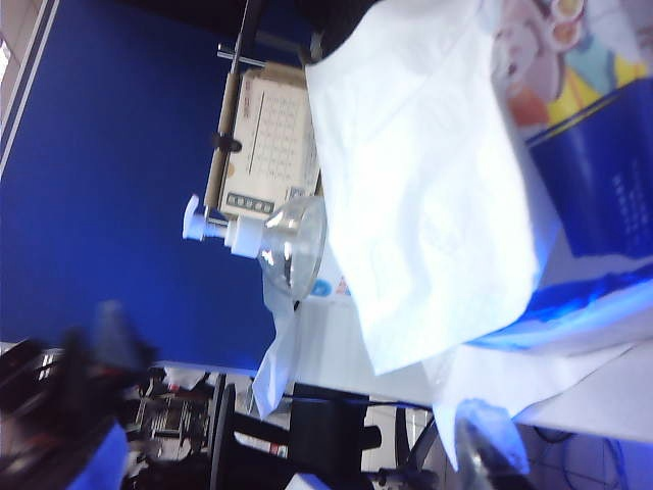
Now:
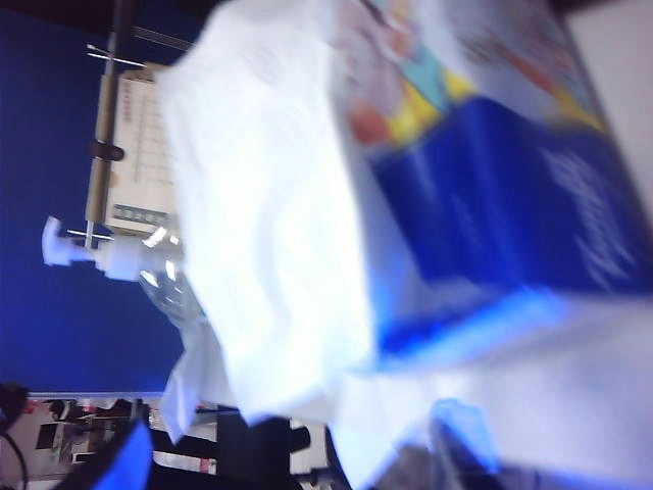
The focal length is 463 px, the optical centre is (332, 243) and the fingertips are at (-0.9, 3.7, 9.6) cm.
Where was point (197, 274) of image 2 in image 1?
[334, 241]
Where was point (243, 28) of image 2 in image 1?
[397, 25]
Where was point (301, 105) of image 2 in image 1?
[458, 93]
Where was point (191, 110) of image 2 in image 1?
[339, 100]
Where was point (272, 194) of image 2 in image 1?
[421, 173]
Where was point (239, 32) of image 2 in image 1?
[392, 29]
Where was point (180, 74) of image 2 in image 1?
[328, 66]
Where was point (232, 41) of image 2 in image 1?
[384, 37]
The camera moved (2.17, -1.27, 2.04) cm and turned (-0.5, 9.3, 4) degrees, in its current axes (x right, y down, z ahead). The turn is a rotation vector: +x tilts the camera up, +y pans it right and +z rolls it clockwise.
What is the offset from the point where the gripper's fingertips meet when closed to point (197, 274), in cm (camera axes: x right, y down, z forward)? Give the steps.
In image 1: (334, 241)
Lens distortion: small
Without the rotation = (334, 241) rotated by (0.5, -9.3, -4) degrees = (258, 239)
Disparity in x = 258 - 197 = 61 px
Pixels from centre = 258 - 332 = -74 px
Depth = (focal length × move right - pixels from centre × move ahead) / disparity = (463 × 2.17 - (-74) × 2.04) / 61 = (1004.71 - (-150.96)) / 61 = 1155.67 / 61 = 18.9 cm
Right of the camera = (x - centre x) × depth / focal length = (197 - 332) × 18.9 / 463 = -5.5 cm
Down from the camera = (y - centre y) × depth / focal length = (274 - 243) × 18.9 / 463 = 1.3 cm
Offset = (right, down, depth) - fingertips = (-5.5, 1.3, 18.9) - (-0.9, 3.7, 9.6) = (-4.6, -2.4, 9.3) cm
Between the fingers? no
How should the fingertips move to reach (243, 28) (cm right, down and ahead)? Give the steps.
In image 1: (397, 25)
Lens distortion: small
Without the rotation = (397, 25) rotated by (0.5, -9.3, -4) degrees = (306, 20)
Disparity in x = 306 - 243 = 63 px
Pixels from centre = 306 - 332 = -26 px
Depth = (focal length × move right - pixels from centre × move ahead) / disparity = (463 × 2.17 - (-26) × 2.04) / 63 = (1004.71 - (-53.04)) / 63 = 1057.75 / 63 = 16.8 cm
Right of the camera = (x - centre x) × depth / focal length = (243 - 332) × 16.8 / 463 = -3.2 cm
Down from the camera = (y - centre y) × depth / focal length = (28 - 243) × 16.8 / 463 = -7.8 cm
Offset = (right, down, depth) - fingertips = (-3.2, -7.8, 16.8) - (-0.9, 3.7, 9.6) = (-2.3, -11.5, 7.2) cm
Between the fingers? no
